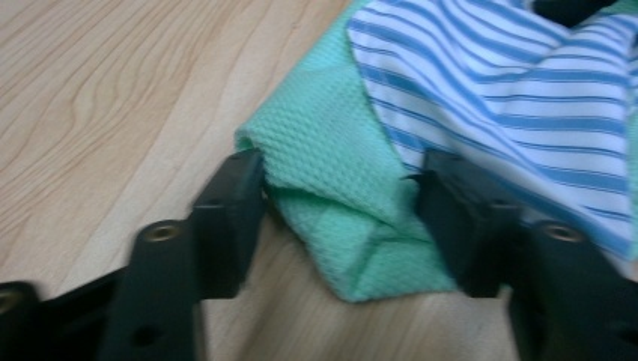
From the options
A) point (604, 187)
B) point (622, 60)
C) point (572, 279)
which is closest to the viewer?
point (572, 279)

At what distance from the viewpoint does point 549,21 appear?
0.126 metres

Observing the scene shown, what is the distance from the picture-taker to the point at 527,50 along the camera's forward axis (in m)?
0.120

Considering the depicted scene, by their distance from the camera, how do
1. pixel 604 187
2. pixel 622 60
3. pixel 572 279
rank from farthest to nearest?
1. pixel 622 60
2. pixel 604 187
3. pixel 572 279

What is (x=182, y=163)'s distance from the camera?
0.115 metres

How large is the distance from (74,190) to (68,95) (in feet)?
0.140

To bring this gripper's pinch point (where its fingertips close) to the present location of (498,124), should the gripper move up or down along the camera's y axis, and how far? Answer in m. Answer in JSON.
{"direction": "up", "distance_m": 0.020}

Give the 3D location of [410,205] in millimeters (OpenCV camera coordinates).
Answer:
(26, 7, 92)

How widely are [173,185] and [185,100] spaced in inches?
1.43

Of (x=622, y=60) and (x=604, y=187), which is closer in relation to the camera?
(x=604, y=187)

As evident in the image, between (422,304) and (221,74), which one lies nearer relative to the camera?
(422,304)

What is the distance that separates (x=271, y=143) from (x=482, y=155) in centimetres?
6.0

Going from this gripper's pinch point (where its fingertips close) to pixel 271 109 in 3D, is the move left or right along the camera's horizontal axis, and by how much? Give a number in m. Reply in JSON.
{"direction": "left", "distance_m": 0.024}

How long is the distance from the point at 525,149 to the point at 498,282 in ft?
0.154

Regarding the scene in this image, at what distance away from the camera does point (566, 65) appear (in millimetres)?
107

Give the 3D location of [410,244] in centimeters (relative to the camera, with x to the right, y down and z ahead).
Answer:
(2.5, 1.8, 9.0)

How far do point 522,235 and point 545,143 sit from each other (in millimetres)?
45

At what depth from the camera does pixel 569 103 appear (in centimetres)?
10.0

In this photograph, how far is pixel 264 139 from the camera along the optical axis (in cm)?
9.6

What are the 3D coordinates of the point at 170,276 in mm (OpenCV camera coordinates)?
(-26, 17, 57)

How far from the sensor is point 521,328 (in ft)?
0.215

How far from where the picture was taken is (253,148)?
0.098 metres

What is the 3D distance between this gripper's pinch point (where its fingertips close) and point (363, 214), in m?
0.023

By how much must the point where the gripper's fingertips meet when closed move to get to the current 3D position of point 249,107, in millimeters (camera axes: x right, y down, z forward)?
(-37, -30, 14)

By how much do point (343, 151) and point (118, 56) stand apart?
0.356ft

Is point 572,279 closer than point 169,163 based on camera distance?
Yes

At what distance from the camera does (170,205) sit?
108 mm
